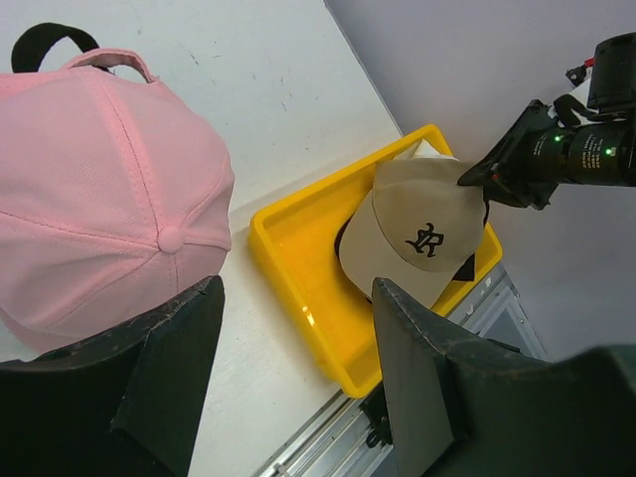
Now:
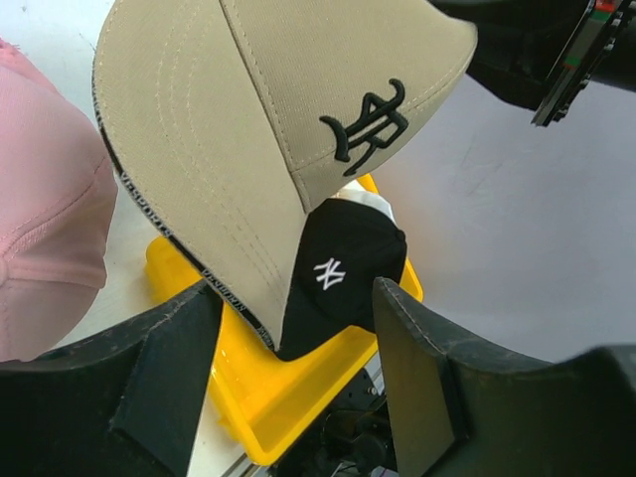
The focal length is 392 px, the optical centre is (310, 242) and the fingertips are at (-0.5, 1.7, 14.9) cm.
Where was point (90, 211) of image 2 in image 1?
[222, 193]
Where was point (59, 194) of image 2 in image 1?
[206, 183]
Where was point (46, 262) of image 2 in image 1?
[202, 231]
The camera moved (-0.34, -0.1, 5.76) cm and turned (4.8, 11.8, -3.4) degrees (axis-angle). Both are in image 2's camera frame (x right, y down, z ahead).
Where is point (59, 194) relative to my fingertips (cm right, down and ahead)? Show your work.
Same point in image 1: (206, 183)
Lens distortion: small
With the camera's turn undone = (206, 183) rotated by (-4.8, -11.8, 3.4) degrees = (118, 204)
Parallax in x = 118 - 59 = 59 px
Pixels from centre = 118 - 310 = -192 px
Depth = (focal length × move right - pixels from centre × move ahead) / parallax = (392 × (-0.34) - (-192) × 5.76) / 59 = (-133.28 - (-1105.92)) / 59 = 972.64 / 59 = 16.5 cm
Right of the camera ≈ -10.7 cm
Down from the camera ≈ -2.1 cm
From the fingertips = (right, down, depth) - fingertips = (-10.7, -2.1, 16.5) - (-0.5, 1.7, 14.9) = (-10.2, -3.8, 1.6) cm
Between the fingers? no
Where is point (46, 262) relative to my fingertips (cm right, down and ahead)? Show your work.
Same point in image 1: (202, 231)
Lens distortion: small
With the camera's turn undone = (202, 231) rotated by (-4.8, -11.8, 3.4) degrees = (108, 255)
Parallax in x = 108 - 46 = 62 px
Pixels from centre = 108 - 310 = -202 px
Depth = (focal length × move right - pixels from centre × move ahead) / parallax = (392 × (-0.34) - (-202) × 5.76) / 62 = (-133.28 - (-1163.52)) / 62 = 1030.24 / 62 = 16.6 cm
Right of the camera ≈ -11.4 cm
Down from the camera ≈ 0.9 cm
From the fingertips = (right, down, depth) - fingertips = (-11.4, 0.9, 16.6) - (-0.5, 1.7, 14.9) = (-10.9, -0.8, 1.7) cm
Between the fingers? no
